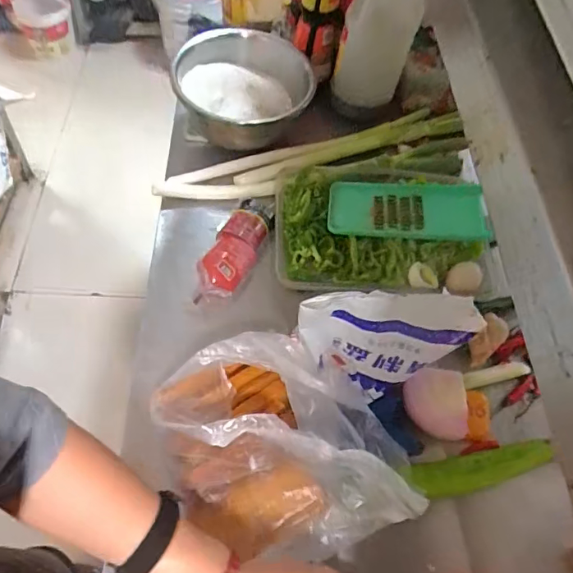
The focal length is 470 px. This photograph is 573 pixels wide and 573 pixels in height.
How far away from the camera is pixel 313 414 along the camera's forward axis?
53.0cm

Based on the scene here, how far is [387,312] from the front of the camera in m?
0.45

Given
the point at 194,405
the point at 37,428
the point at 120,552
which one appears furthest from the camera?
the point at 194,405

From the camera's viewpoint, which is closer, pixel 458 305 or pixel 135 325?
pixel 458 305

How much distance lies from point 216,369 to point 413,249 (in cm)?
37.1

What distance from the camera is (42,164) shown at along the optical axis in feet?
7.42

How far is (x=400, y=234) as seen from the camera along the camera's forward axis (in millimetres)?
739

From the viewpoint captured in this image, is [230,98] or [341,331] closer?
[341,331]

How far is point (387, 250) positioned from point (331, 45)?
1.585 feet

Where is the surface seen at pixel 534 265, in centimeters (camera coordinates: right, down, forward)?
(11.0, -0.9, 22.9)

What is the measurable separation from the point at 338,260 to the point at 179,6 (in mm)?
2005

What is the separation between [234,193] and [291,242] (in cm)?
14.3

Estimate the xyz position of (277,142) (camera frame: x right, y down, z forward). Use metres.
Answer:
(-0.022, -0.258, 0.865)

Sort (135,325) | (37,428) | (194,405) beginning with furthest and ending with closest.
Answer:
1. (135,325)
2. (194,405)
3. (37,428)

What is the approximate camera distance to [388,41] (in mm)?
895

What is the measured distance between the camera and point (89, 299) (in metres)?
1.50

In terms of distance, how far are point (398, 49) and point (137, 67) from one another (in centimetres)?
169.7

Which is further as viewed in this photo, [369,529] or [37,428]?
[369,529]

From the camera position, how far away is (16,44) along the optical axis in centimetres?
222.7

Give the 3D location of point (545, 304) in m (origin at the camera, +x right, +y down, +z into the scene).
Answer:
(0.112, 0.008, 0.221)

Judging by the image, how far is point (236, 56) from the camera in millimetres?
957

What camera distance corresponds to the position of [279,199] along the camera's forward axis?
31.30 inches

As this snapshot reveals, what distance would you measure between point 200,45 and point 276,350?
67.9 centimetres
